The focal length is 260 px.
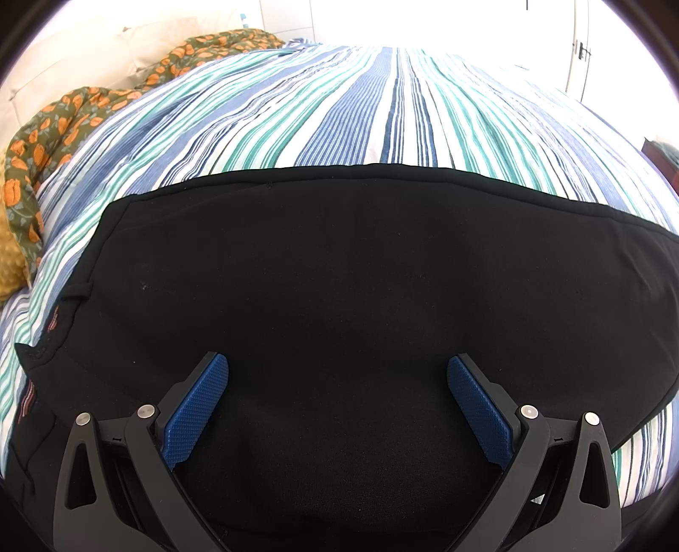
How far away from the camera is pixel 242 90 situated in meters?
0.360

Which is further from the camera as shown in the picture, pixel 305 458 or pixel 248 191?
pixel 248 191

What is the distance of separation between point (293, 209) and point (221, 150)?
12.8 cm

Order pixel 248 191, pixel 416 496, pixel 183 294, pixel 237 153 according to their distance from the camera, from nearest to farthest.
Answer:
pixel 416 496, pixel 183 294, pixel 248 191, pixel 237 153

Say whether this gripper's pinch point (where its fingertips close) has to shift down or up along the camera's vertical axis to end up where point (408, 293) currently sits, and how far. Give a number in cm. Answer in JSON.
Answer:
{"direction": "up", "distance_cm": 2.9}

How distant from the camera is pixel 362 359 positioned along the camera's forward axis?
3.86 inches

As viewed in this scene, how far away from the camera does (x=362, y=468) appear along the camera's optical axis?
2.91 inches

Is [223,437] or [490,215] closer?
[223,437]

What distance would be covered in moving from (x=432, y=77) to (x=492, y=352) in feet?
1.808

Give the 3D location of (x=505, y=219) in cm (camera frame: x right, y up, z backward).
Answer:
(10.1, 3.6, -12.9)

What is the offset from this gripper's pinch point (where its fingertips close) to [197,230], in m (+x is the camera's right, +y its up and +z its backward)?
(-0.085, 0.065, -0.012)

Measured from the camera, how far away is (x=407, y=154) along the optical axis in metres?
0.184

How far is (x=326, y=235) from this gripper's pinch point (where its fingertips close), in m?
0.057

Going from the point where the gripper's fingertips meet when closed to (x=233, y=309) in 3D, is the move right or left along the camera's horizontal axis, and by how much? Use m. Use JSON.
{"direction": "left", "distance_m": 0.046}

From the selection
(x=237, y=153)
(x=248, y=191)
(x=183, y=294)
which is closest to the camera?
(x=183, y=294)

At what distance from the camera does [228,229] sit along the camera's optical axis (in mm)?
140

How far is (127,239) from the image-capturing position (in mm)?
144

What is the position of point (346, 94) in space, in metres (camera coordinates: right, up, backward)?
(0.014, 0.250, -0.287)

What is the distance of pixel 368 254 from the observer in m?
0.122

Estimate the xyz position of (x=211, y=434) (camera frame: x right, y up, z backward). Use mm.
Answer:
(-48, -60, -80)

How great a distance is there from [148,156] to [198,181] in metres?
0.173

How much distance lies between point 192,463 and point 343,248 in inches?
4.64

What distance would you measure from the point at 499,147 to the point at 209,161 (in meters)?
0.274

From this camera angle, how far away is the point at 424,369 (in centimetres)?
9.5

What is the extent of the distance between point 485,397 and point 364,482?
1.99 inches

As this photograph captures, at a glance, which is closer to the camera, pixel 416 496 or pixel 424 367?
pixel 416 496

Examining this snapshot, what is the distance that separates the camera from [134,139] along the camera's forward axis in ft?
0.924
